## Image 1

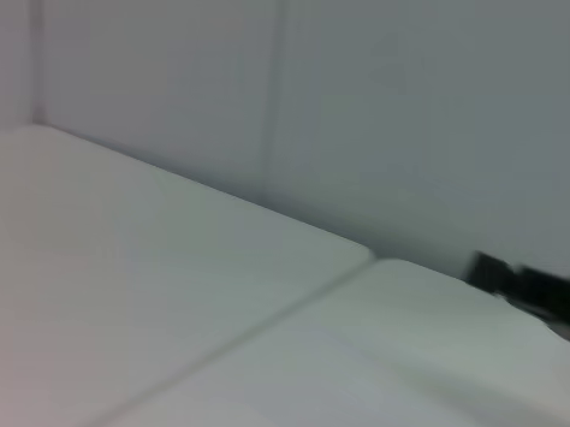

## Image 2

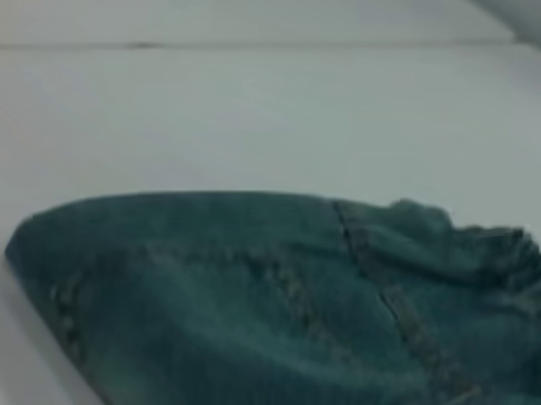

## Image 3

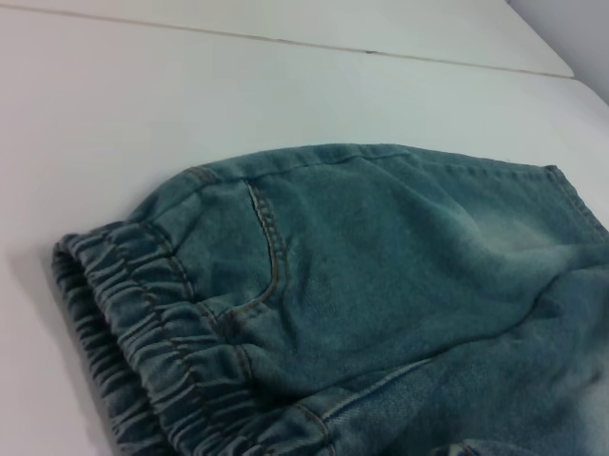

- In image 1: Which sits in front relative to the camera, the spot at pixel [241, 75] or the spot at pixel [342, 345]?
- The spot at pixel [342, 345] is in front.
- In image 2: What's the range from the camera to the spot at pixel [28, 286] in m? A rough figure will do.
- It's roughly 0.36 m from the lens.
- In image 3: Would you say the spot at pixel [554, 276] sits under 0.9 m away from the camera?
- Yes.
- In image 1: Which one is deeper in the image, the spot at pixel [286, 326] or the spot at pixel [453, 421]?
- I'd go with the spot at pixel [286, 326].
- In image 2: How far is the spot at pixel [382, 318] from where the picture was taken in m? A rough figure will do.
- It's roughly 0.41 m from the lens.
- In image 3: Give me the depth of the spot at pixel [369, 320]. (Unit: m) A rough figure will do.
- It's about 0.31 m away.
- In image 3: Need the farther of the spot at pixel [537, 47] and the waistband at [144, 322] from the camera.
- It would be the spot at pixel [537, 47].
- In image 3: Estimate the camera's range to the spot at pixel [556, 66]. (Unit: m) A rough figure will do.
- It's 0.83 m away.
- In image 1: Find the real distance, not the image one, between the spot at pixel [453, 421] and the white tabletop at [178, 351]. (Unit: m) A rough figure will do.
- It comes to 0.21 m.
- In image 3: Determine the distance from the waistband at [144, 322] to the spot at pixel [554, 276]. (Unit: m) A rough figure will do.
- It's about 0.28 m.
